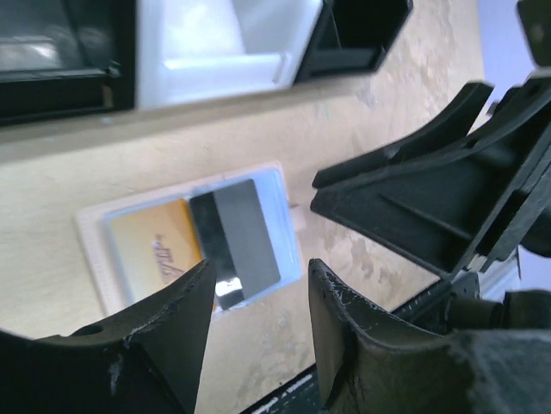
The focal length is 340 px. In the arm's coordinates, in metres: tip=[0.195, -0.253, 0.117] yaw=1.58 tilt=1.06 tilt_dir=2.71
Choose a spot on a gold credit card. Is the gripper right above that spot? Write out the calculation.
Gold credit card: pixel (153, 237)
Where the gripper would land: (173, 255)
Offset right in the image ≈ -0.014 m
Offset up in the image ≈ 0.012 m
Image right, in the arm's axes = (cos(yaw), sin(yaw)) = (cos(1.58), sin(1.58)) = (-0.009, 1.000)
Image up, in the arm's axes = (-sin(yaw), cos(yaw)) = (-1.000, -0.009)
Move = offset right × image right + offset up × image up = -0.014 × (-0.009, 1.000) + 0.012 × (-1.000, -0.009) = (-0.012, -0.014) m
Goal = tip + move = (0.195, -0.253) + (-0.012, -0.014) = (0.183, -0.267) m
Distance to move = √((-0.012)² + (-0.014)²) = 0.018 m
Lined up (within 0.02 m)? 0.018 < 0.02, so yes
